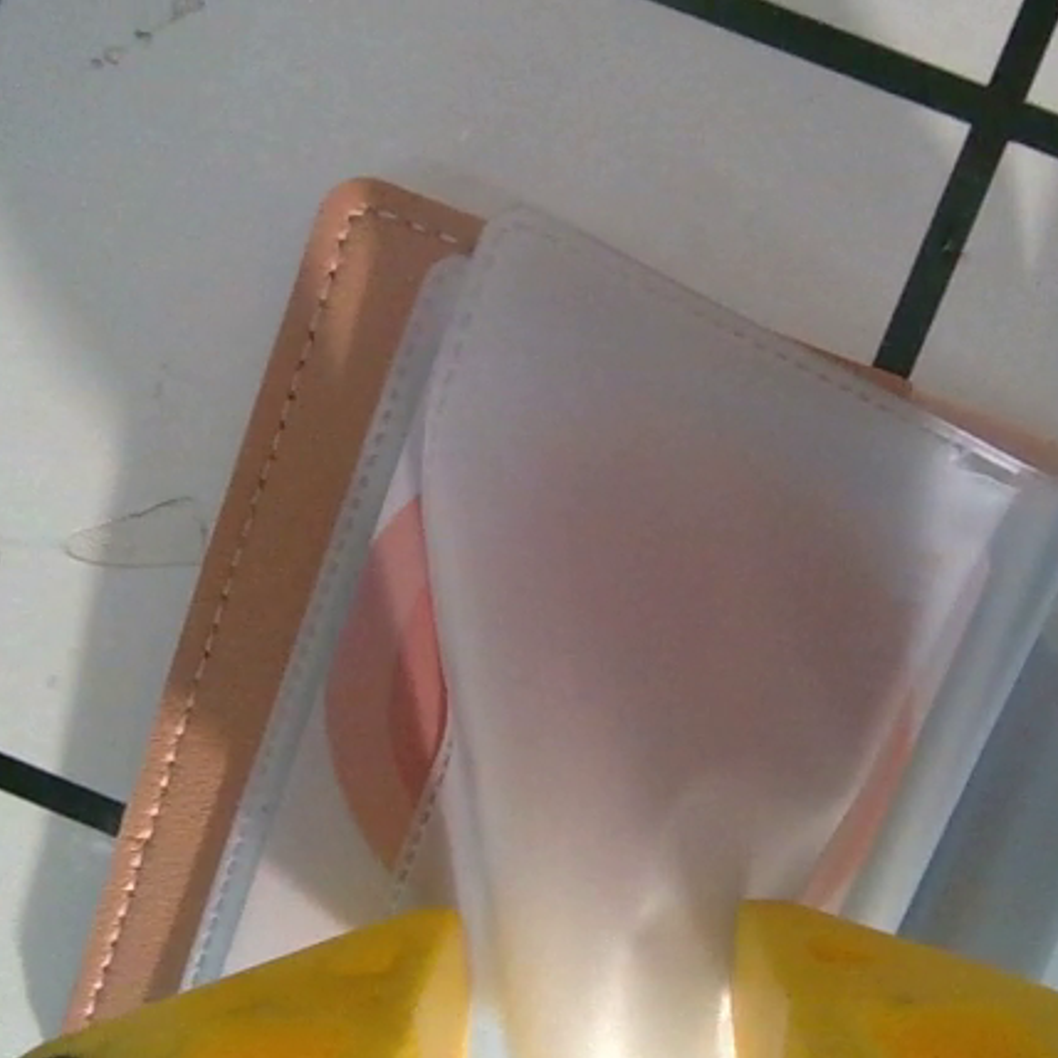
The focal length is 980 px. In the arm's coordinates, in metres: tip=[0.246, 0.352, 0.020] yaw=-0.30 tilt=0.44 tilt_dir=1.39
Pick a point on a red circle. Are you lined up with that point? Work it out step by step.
Red circle: pixel (374, 713)
Where the gripper would land: (599, 934)
Error right in the picture: about -0.022 m
Error up in the picture: about 0.023 m
Picture right, in the arm's axes = (cos(yaw), sin(yaw)) = (cos(-0.30), sin(-0.30)) = (0.955, -0.296)
Picture up, in the arm's axes = (-sin(yaw), cos(yaw)) = (0.296, 0.955)
Move = error right * picture right + error up * picture up = -0.022 * (0.955, -0.296) + 0.023 * (0.296, 0.955) = (-0.014, 0.028) m
New position = tip + move = (0.246, 0.352) + (-0.014, 0.028) = (0.232, 0.380) m
Length of the move = sqrt((-0.014)^2 + 0.028^2) = 0.031 m
Lined up (within 0.02 m)? 0.031 >= 0.02, so no
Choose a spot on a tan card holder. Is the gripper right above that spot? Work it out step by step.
Tan card holder: pixel (243, 564)
Where the gripper would land: (599, 934)
Error right in the picture: about -0.036 m
Error up in the picture: about 0.038 m
Picture right, in the arm's axes = (cos(yaw), sin(yaw)) = (cos(-0.30), sin(-0.30)) = (0.955, -0.296)
Picture up, in the arm's axes = (-sin(yaw), cos(yaw)) = (0.296, 0.955)
Move = error right * picture right + error up * picture up = -0.036 * (0.955, -0.296) + 0.038 * (0.296, 0.955) = (-0.023, 0.047) m
New position = tip + move = (0.246, 0.352) + (-0.023, 0.047) = (0.223, 0.399) m
Length of the move = sqrt((-0.023)^2 + 0.047^2) = 0.052 m
Lined up (within 0.02 m)? 0.052 >= 0.02, so no
